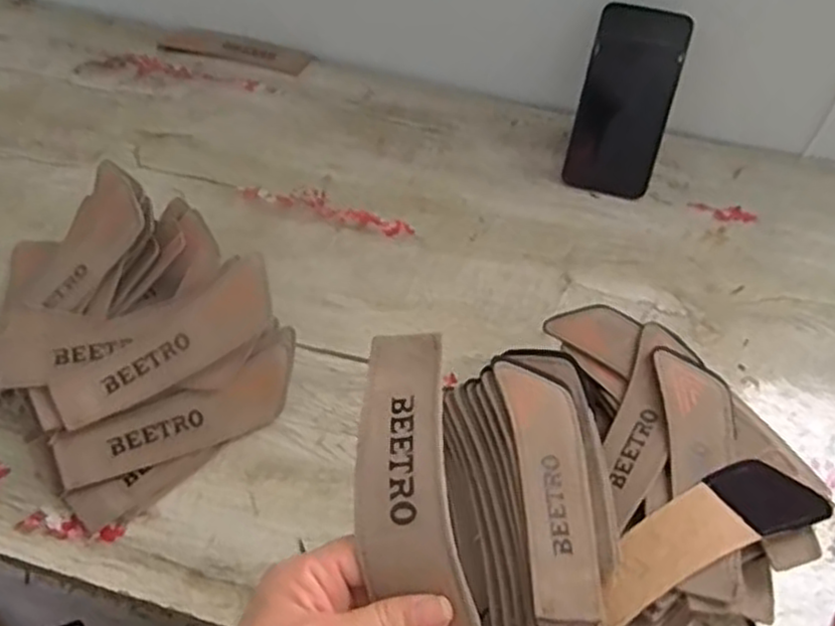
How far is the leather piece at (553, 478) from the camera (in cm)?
44.7
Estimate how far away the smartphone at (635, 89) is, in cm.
70.0
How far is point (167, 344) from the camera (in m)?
0.49
